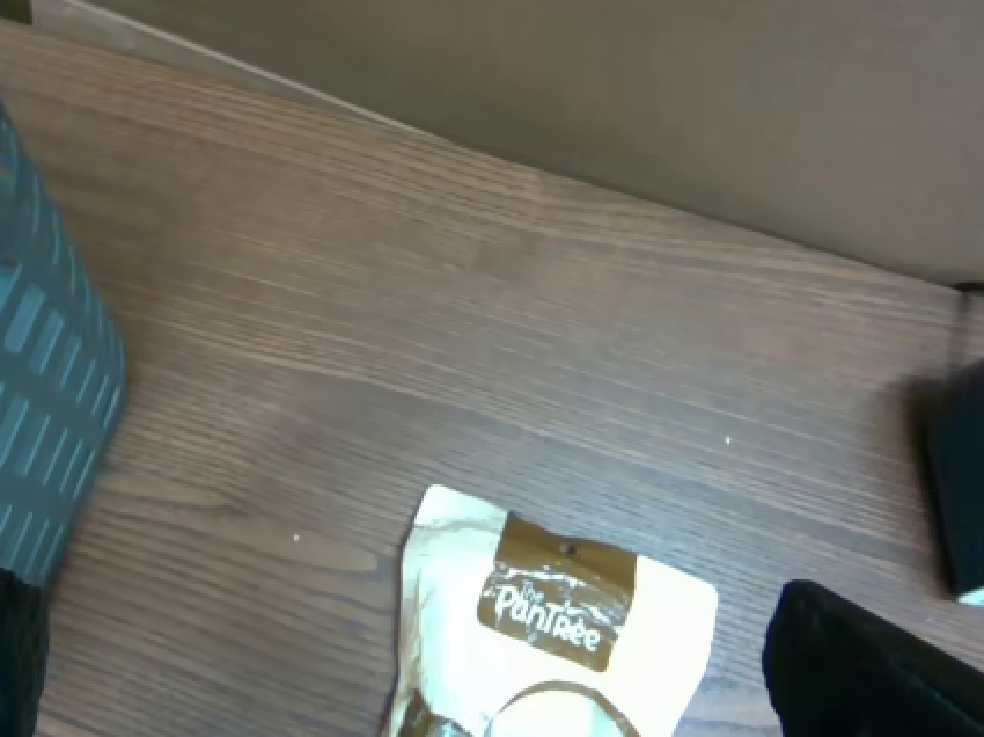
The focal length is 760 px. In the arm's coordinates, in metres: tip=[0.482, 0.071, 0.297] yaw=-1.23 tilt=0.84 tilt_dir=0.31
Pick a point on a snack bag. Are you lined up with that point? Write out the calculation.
Snack bag: at (559, 629)
Where the gripper would land, going straight down: (374, 640)
Error right in the picture ~ 0.087 m
Error up in the picture ~ 0.005 m
Picture right, in the arm's axes = (cos(yaw), sin(yaw)) = (cos(-1.23), sin(-1.23)) = (0.334, -0.942)
Picture up, in the arm's axes = (-sin(yaw), cos(yaw)) = (0.942, 0.334)
Move = error right * picture right + error up * picture up = 0.087 * (0.334, -0.942) + 0.005 * (0.942, 0.334) = (0.034, -0.080) m
Target = tip + move = (0.482, 0.071) + (0.034, -0.080) = (0.516, -0.009) m
Distance to move = sqrt(0.034**2 + (-0.080)**2) = 0.087 m
Lined up (within 0.02 m)? 0.087 >= 0.02, so no
